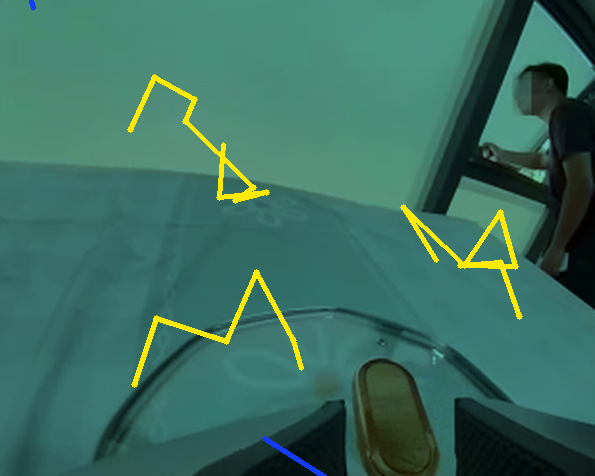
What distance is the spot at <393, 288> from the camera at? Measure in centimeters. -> Along the camera's viewing axis, the spot at <393, 288> is 36.5 cm out.
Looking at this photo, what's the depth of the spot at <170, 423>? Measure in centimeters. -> The scene depth at the spot at <170, 423> is 17.8 cm.
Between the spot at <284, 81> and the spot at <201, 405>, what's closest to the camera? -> The spot at <284, 81> and the spot at <201, 405> differ in depth, and the closer of them is the spot at <201, 405>.
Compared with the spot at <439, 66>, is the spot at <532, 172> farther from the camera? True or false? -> True.
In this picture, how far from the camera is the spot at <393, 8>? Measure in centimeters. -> Measured from the camera, the spot at <393, 8> is 77.7 cm away.
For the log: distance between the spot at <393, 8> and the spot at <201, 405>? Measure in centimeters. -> The direct distance between the spot at <393, 8> and the spot at <201, 405> works out to 108.7 cm.
